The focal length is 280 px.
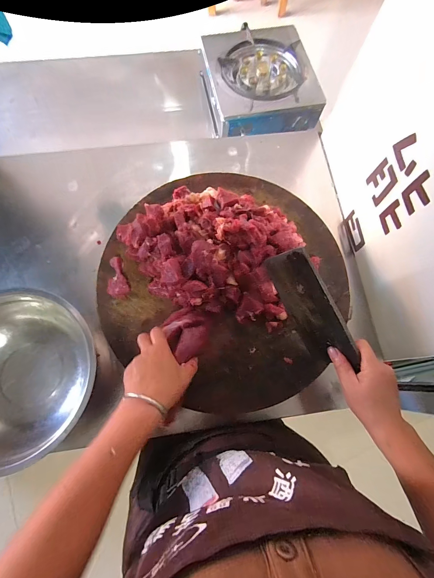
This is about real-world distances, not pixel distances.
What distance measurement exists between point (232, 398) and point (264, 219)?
0.990 ft

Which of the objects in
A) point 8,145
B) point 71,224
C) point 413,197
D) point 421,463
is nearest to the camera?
point 421,463

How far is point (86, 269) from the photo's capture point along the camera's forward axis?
21.37 inches

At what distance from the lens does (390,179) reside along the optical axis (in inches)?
17.60

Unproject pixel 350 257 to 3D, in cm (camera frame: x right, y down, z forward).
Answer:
(27.9, -6.6, 57.6)

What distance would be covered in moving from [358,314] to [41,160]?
747mm

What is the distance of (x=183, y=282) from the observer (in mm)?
446

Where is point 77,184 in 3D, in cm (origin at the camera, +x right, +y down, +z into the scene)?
(-30.3, -22.7, 59.8)

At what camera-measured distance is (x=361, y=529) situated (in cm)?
16.7

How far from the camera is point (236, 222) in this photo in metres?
0.431

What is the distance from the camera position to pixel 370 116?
0.472 metres

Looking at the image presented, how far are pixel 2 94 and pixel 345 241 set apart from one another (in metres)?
1.104

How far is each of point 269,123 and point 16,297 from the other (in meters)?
0.757

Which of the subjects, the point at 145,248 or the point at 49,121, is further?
the point at 49,121

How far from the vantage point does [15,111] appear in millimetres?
859

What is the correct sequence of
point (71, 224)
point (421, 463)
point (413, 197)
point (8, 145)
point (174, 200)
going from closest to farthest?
point (421, 463), point (413, 197), point (174, 200), point (71, 224), point (8, 145)

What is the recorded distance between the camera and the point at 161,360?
1.202 ft

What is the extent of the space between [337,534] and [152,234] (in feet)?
1.431

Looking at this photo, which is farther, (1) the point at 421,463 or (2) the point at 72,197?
(2) the point at 72,197

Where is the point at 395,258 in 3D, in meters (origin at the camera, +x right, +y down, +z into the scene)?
(0.293, -0.051, 0.452)

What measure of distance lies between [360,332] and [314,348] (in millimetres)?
159

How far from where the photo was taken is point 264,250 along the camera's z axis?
1.432ft

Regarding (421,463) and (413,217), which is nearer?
(421,463)
